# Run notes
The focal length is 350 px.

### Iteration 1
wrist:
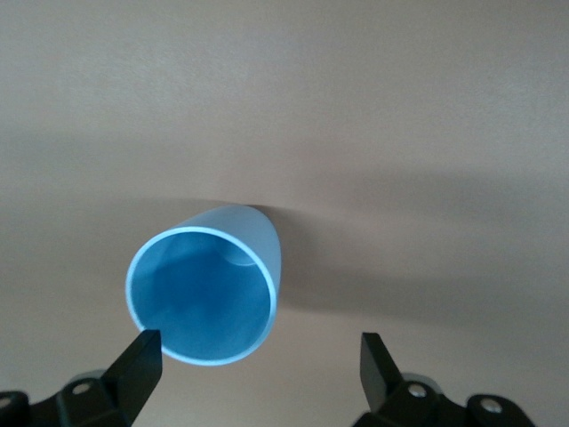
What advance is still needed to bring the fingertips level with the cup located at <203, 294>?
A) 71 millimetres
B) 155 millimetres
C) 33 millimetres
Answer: A

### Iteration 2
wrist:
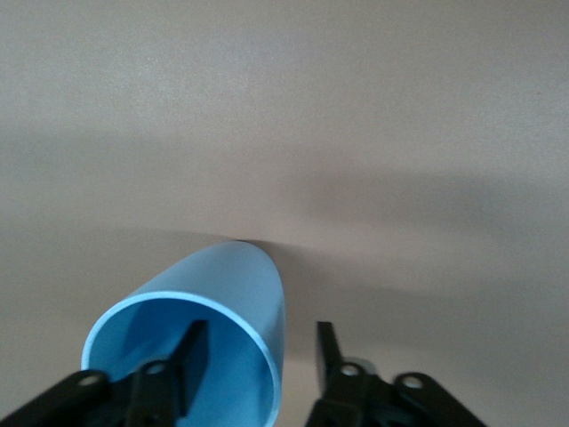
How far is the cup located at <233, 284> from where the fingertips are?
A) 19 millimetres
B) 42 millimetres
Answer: B
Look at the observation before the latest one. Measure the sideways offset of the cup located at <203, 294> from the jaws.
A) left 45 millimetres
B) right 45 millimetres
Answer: A
